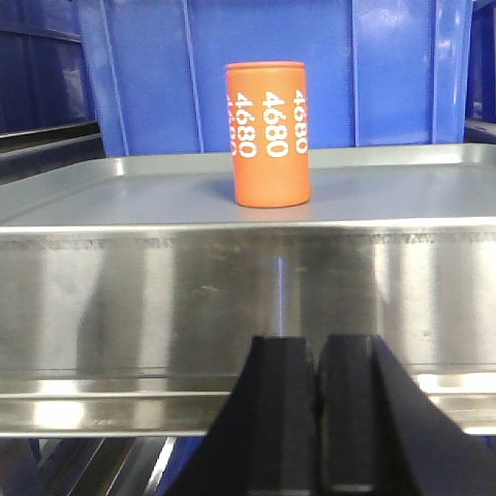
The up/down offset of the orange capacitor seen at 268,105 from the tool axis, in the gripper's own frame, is 4 centimeters up.
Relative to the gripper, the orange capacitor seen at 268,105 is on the left.
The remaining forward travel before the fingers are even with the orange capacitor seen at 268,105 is 18 centimeters.
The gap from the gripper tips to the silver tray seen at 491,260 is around 10 centimeters.
